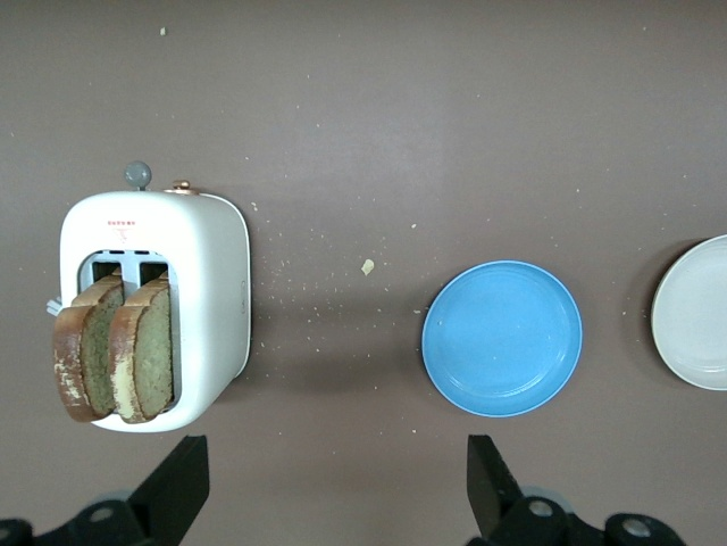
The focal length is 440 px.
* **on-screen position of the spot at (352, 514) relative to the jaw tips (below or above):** below
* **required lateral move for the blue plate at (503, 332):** right
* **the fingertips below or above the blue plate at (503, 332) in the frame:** below
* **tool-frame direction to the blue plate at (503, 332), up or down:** down
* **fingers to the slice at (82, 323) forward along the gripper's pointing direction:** 16.4cm
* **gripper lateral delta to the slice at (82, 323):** left by 20.3cm
